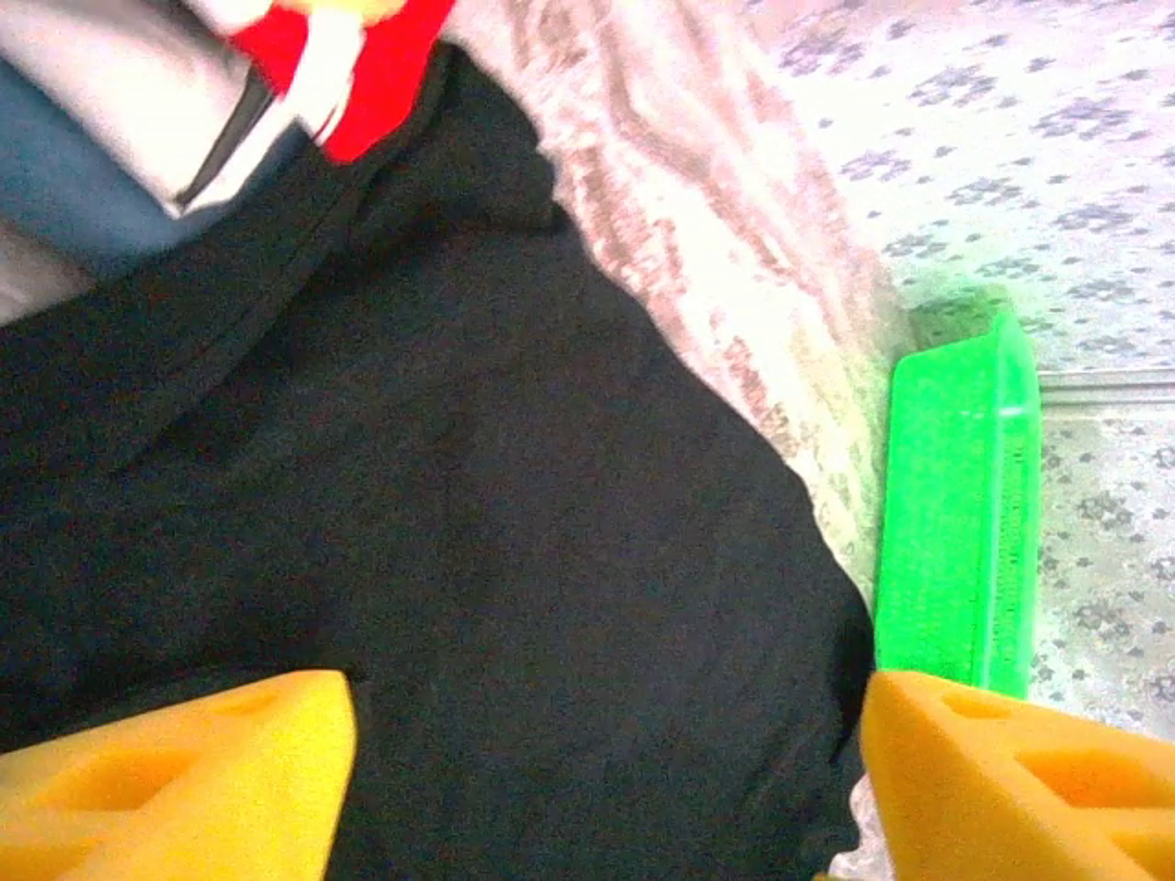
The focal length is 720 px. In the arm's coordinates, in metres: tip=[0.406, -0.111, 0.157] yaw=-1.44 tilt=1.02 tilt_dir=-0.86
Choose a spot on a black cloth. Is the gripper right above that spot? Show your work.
Black cloth: pixel (364, 435)
Going straight down, the gripper lands at: (164, 599)
Offset right in the picture: about 0.055 m
Offset up in the picture: about 0.042 m
Picture right, in the arm's axes = (cos(yaw), sin(yaw)) = (cos(-1.44), sin(-1.44)) = (0.130, -0.991)
Picture up, in the arm's axes = (-sin(yaw), cos(yaw)) = (0.991, 0.130)
Move = offset right * picture right + offset up * picture up = 0.055 * (0.130, -0.991) + 0.042 * (0.991, 0.130) = (0.049, -0.049) m
Goal = tip + move = (0.406, -0.111) + (0.049, -0.049) = (0.455, -0.160) m
Length of the move = sqrt(0.049^2 + (-0.049)^2) = 0.069 m
Lined up (within 0.02 m)? 0.069 >= 0.02, so no
